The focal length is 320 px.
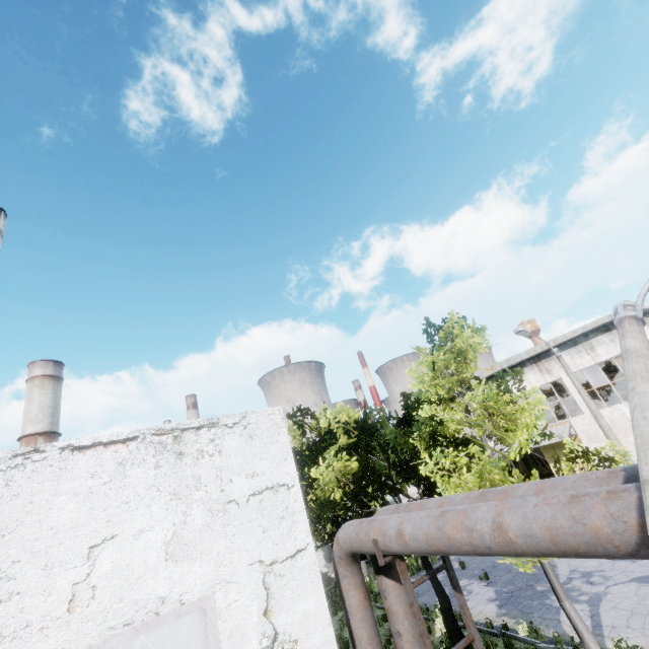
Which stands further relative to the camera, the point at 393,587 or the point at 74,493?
the point at 393,587

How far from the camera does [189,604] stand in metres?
5.03

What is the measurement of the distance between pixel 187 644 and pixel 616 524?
42.5 feet

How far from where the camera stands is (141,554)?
5.06 m

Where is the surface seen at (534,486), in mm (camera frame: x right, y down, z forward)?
(2898, 2227, 4469)

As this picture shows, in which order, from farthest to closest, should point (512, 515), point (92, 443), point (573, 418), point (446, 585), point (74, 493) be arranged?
point (573, 418) → point (446, 585) → point (92, 443) → point (74, 493) → point (512, 515)

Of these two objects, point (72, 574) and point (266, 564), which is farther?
point (266, 564)

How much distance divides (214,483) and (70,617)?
237 centimetres

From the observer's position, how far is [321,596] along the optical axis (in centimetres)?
584

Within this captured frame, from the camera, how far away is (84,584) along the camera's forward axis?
462cm

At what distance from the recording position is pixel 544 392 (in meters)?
38.6

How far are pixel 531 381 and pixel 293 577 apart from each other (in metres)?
24.1

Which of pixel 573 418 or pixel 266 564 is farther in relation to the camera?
pixel 573 418

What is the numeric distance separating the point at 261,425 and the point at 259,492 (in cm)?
128

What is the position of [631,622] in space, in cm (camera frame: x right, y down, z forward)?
(931, 904, 985)

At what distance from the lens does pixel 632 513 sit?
9.16 feet

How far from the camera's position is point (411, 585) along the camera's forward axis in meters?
5.43

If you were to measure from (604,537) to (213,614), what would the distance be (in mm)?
5468

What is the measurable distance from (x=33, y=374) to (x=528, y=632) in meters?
79.1

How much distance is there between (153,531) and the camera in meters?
5.26

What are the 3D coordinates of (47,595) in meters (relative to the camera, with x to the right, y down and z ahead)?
(-3.78, 3.70, 4.42)

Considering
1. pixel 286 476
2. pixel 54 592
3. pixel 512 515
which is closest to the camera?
pixel 512 515

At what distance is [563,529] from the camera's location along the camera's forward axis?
321 cm
